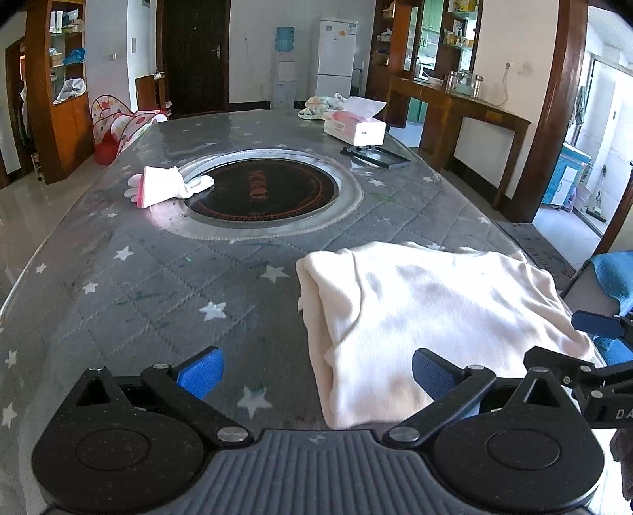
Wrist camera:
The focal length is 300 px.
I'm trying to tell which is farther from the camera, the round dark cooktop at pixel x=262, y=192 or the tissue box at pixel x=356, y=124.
the tissue box

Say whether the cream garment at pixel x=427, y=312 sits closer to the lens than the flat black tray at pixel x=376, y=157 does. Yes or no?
yes

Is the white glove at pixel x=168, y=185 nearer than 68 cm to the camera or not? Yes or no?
yes

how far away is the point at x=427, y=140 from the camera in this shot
around 266.4 cm

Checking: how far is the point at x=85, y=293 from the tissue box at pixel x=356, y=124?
around 55.5 cm

